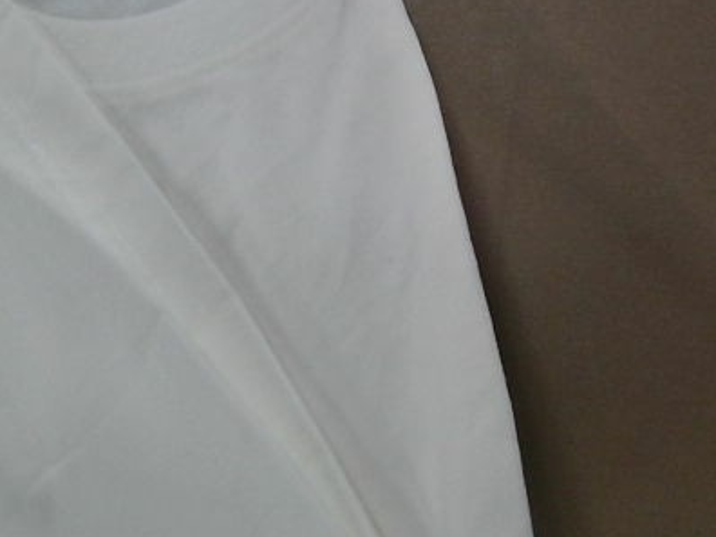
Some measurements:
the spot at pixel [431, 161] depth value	22.0 cm.
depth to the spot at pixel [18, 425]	25.0 cm.
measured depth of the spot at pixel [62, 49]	25.6 cm.
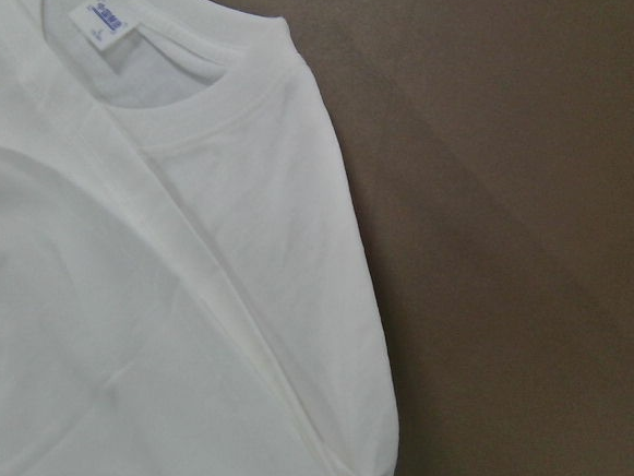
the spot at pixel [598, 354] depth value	20.1 cm.
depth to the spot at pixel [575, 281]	20.5 cm.
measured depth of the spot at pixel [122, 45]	25.9 cm.
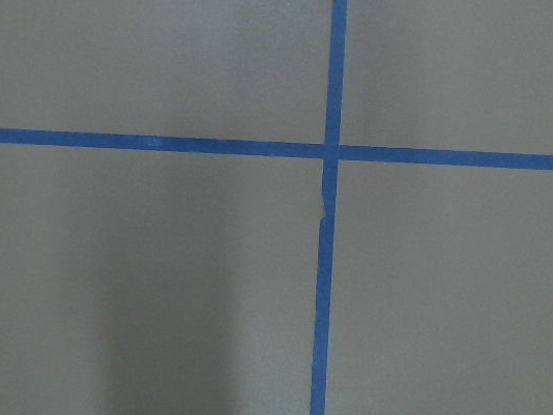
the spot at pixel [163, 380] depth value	32.5 cm.
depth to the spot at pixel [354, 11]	32.2 cm.
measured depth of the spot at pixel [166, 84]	32.1 cm.
